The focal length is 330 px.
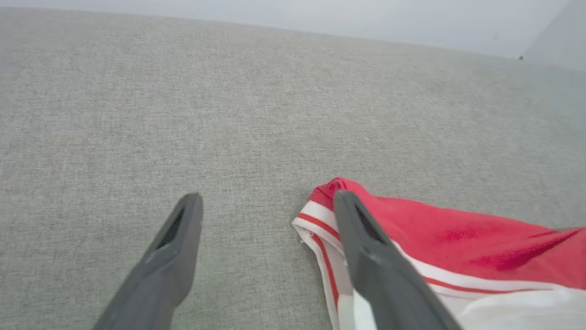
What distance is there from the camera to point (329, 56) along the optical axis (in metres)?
0.36

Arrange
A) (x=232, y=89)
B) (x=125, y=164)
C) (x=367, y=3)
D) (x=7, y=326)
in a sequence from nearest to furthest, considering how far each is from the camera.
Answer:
1. (x=7, y=326)
2. (x=125, y=164)
3. (x=232, y=89)
4. (x=367, y=3)

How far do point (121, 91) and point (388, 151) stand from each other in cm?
23.2

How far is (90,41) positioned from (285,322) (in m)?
0.32

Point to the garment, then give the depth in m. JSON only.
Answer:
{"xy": [515, 255], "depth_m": 0.225}

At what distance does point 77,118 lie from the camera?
0.25 m

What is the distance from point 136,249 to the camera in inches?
7.54

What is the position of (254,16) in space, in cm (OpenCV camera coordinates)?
(-6.0, -23.2, 49.9)

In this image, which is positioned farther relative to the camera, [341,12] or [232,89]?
[341,12]

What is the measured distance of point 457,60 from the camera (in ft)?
1.34

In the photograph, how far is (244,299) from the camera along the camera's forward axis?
188mm

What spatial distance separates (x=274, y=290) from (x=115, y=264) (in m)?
0.09

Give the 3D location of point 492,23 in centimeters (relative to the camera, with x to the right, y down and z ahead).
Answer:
(34.9, -24.8, 58.1)

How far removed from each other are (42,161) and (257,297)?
0.580 feet

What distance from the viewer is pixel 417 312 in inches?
2.61

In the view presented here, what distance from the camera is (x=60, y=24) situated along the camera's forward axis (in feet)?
1.07

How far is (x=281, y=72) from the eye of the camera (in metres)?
0.32
